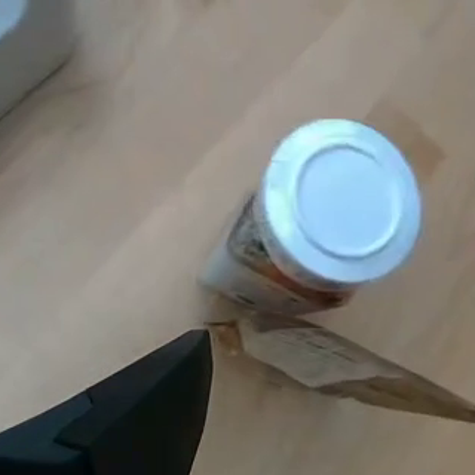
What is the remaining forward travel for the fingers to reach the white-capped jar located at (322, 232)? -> About 0.8 inches
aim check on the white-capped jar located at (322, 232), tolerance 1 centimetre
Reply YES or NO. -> NO
